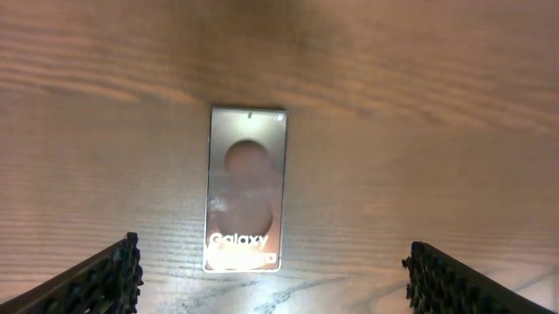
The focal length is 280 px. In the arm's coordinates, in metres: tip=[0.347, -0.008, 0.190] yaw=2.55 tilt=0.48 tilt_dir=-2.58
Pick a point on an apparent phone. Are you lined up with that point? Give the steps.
Apparent phone: at (249, 130)
Going straight down, the gripper lands at: (241, 185)
Error right in the image ~ 0.007 m
Error up in the image ~ 0.056 m
Image right, in the arm's axes = (cos(yaw), sin(yaw)) = (cos(2.55), sin(2.55)) = (-0.830, 0.558)
Image up, in the arm's axes = (-sin(yaw), cos(yaw)) = (-0.558, -0.830)
Move = error right * image right + error up * image up = 0.007 * (-0.830, 0.558) + 0.056 * (-0.558, -0.830) = (-0.037, -0.043) m
Target = tip + move = (0.347, -0.008) + (-0.037, -0.043) = (0.310, -0.051) m
Distance to move = sqrt((-0.037)**2 + (-0.043)**2) = 0.057 m
Lined up (within 0.02 m)? 0.057 >= 0.02, so no
